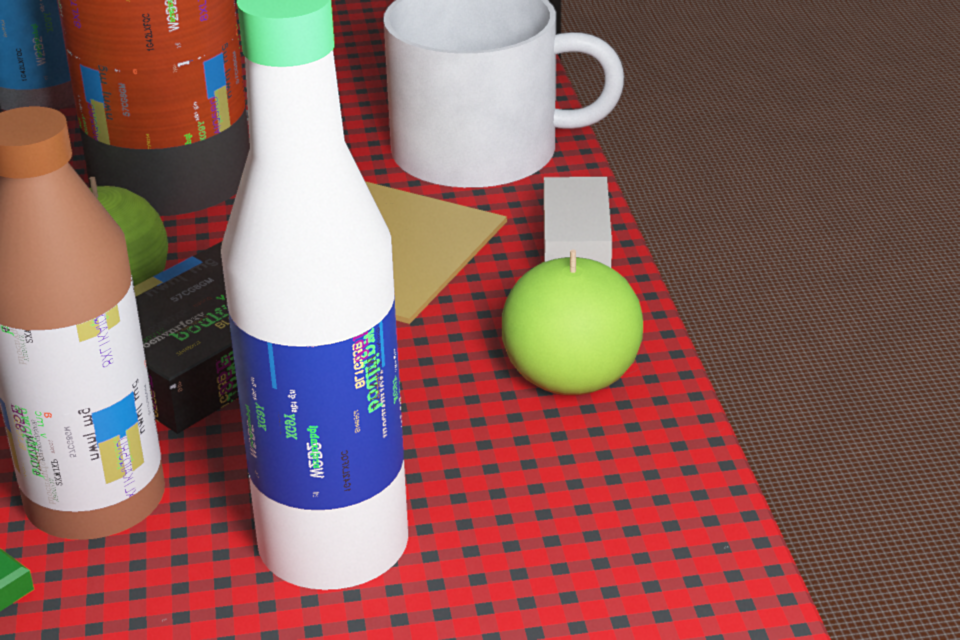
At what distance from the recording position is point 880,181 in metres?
2.60

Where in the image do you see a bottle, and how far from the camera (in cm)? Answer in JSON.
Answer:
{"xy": [312, 317], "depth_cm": 58.2}

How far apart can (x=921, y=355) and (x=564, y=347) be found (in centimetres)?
160.5

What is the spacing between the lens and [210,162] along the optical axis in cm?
88.1

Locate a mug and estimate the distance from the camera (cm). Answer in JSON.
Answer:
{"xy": [482, 91], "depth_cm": 87.4}

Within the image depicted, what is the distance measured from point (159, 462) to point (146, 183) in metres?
0.23

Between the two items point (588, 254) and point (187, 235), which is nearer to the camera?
point (588, 254)

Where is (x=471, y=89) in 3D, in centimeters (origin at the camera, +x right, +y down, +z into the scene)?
(-0.4, -11.9, 87.3)

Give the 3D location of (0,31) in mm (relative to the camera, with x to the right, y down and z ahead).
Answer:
(-271, -163, 959)

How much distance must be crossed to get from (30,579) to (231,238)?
16.7 cm

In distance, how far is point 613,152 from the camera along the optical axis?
2.69 meters

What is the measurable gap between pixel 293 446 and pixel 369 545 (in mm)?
58

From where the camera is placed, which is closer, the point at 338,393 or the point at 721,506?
the point at 338,393

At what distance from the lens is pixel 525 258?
846mm

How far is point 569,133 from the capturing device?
0.95m

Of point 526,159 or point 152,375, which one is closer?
point 152,375

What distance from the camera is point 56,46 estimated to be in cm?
97.0

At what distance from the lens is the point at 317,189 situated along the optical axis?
22.37 inches

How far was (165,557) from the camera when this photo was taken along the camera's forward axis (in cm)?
67.0
